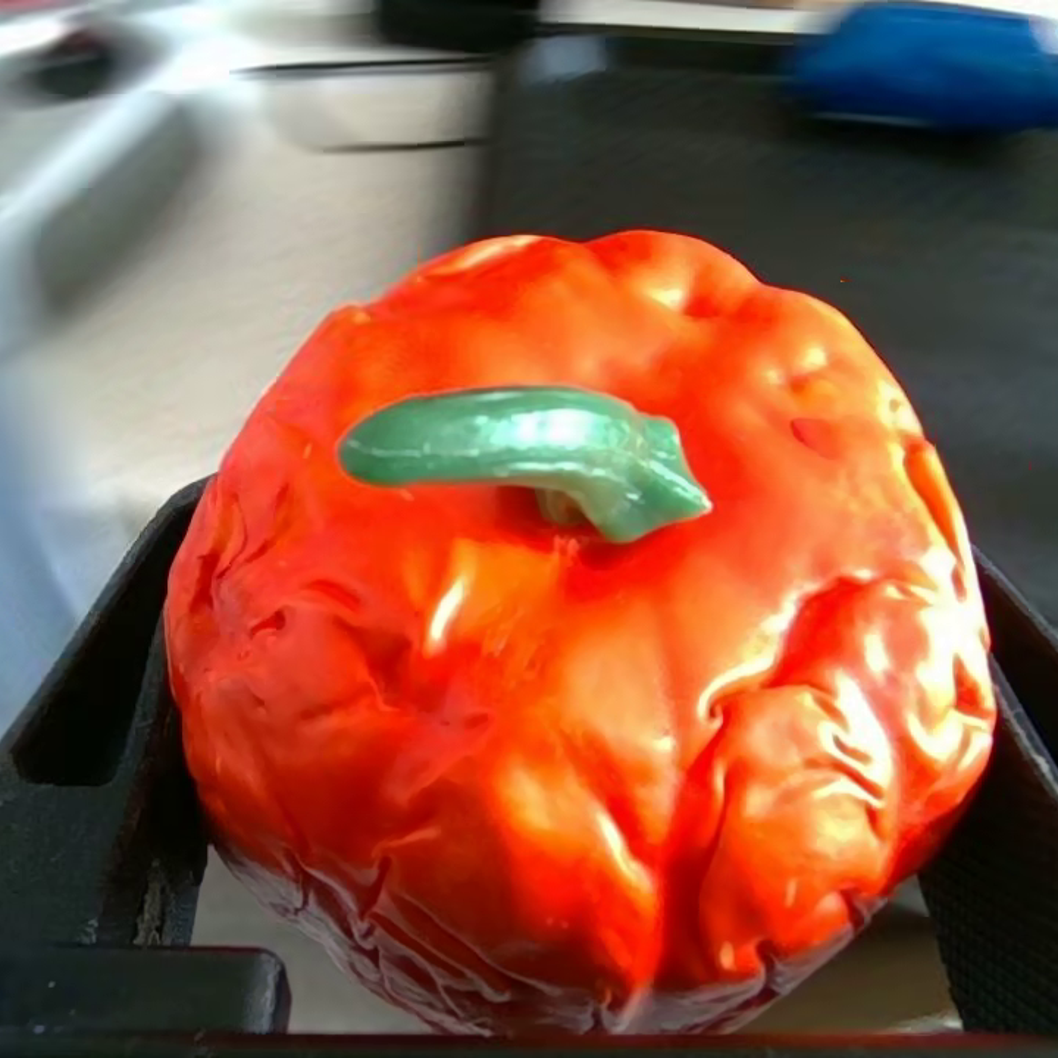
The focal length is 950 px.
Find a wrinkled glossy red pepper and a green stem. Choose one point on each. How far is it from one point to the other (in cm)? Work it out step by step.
Wrinkled glossy red pepper: at (591, 717), depth: about 6.3 cm
Green stem: at (559, 438), depth: about 6.6 cm
Difference in the image plane: about 1.9 cm
Depth difference = 6.6 - 6.3 = 0.3 cm
Distance = sqrt(difference in the image plane^2 + depth difference^2) = sqrt(1.9^2 + 0.3^2) = 1.9 cm
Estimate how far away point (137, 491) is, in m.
0.279
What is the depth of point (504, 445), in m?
0.065
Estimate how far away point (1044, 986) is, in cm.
7.4
